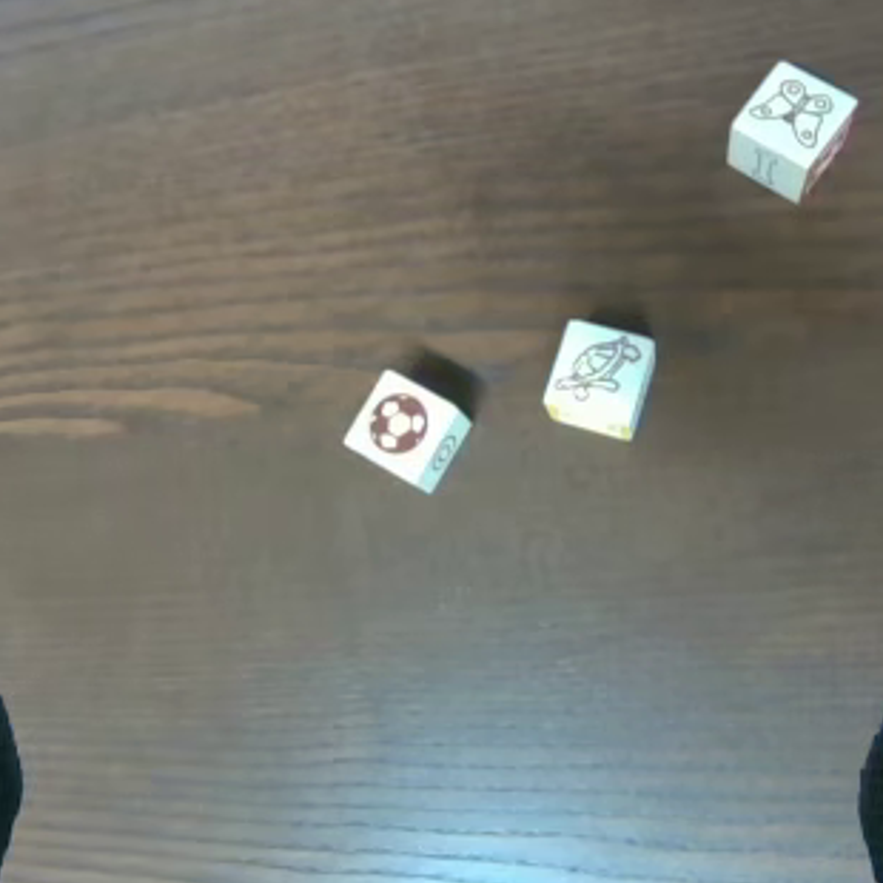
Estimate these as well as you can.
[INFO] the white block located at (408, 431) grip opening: 1.4 inches.
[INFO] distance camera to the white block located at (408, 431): 12.4 inches.
